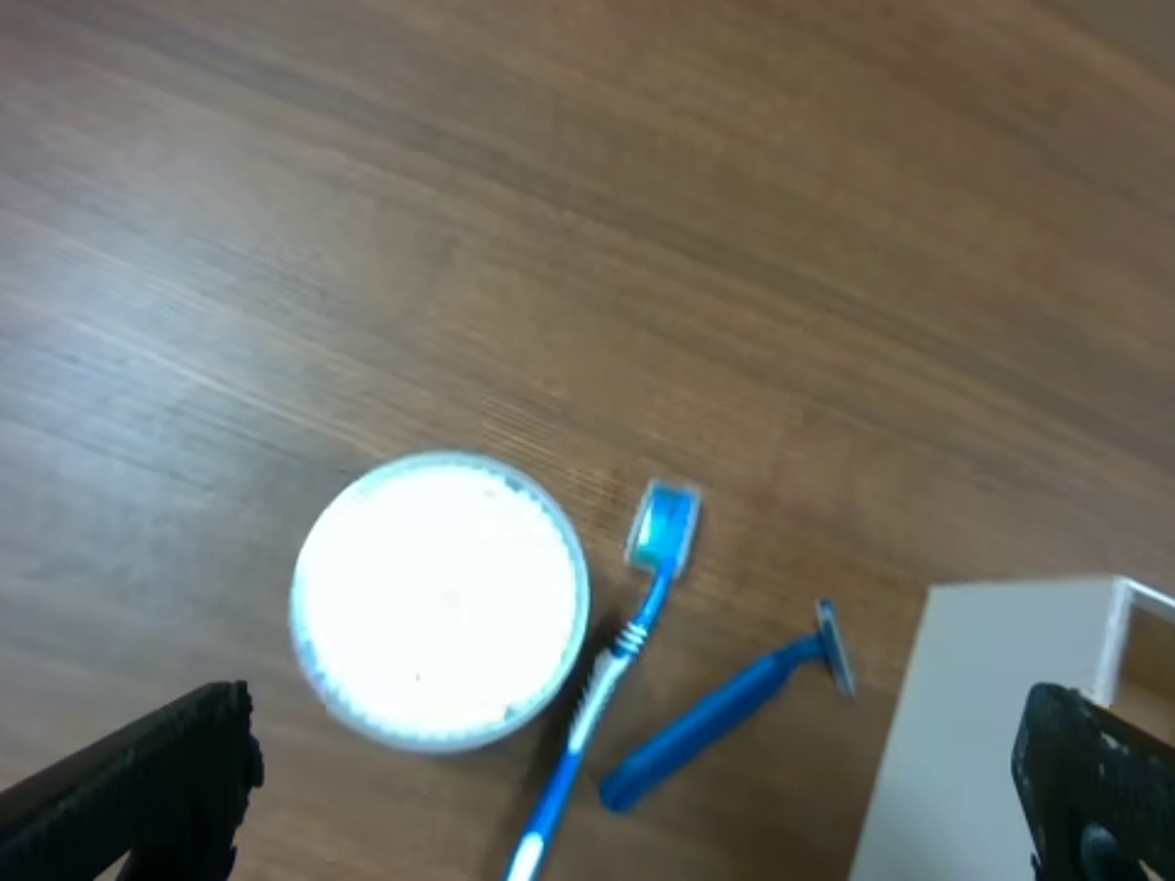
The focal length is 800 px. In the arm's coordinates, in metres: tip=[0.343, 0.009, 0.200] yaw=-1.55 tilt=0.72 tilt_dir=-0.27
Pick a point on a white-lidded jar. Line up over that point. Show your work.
White-lidded jar: pixel (439, 600)
Where the gripper would land: (517, 667)
Gap right in the picture ≈ -0.023 m
Gap up in the picture ≈ 0.018 m
Picture right, in the arm's axes = (cos(yaw), sin(yaw)) = (cos(-1.55), sin(-1.55)) = (0.021, -1.000)
Picture up, in the arm's axes = (-sin(yaw), cos(yaw)) = (1.000, 0.021)
Move = gap right · picture right + gap up · picture up = -0.023 · (0.021, -1.000) + 0.018 · (1.000, 0.021) = (0.018, 0.023) m
Goal = tip + move = (0.343, 0.009) + (0.018, 0.023) = (0.361, 0.032) m
Distance to move = √(0.018² + 0.023²) = 0.029 m
Lined up to begin with (within 0.02 m)? 0.029 ≥ 0.02, so no
